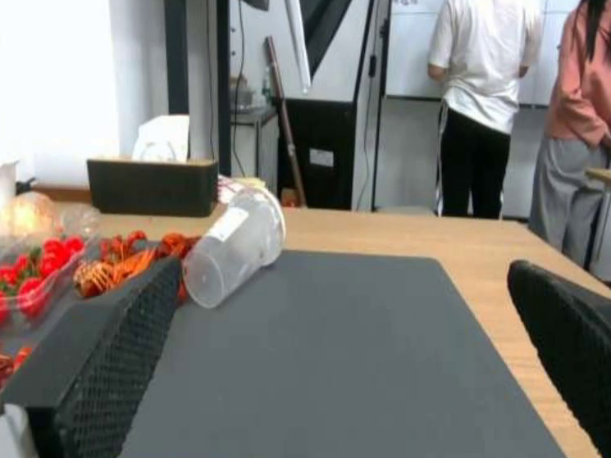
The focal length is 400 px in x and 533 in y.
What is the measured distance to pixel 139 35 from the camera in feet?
2.965

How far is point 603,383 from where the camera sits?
8.3 centimetres

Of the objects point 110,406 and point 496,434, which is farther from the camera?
point 496,434

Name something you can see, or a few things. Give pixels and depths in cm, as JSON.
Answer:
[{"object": "tabletop", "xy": [489, 266], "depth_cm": 59.7}]

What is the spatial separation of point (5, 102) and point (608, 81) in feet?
7.224

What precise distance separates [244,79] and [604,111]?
2.003 m

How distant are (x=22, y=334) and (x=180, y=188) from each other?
0.389 meters

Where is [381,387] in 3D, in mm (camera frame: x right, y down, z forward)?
(67, 104, 341)

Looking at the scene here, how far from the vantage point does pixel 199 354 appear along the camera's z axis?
37.3 cm

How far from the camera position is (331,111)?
270.0cm

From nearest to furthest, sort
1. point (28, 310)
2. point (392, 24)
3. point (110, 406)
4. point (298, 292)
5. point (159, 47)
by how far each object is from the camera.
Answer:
point (110, 406) → point (28, 310) → point (298, 292) → point (159, 47) → point (392, 24)

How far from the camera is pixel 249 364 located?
364mm

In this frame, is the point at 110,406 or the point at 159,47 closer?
the point at 110,406

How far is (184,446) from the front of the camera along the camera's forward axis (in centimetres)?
27.9

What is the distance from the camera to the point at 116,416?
0.242 feet

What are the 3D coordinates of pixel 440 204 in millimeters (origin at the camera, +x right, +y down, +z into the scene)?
(742, -98, 2189)

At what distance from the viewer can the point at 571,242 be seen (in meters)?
2.042
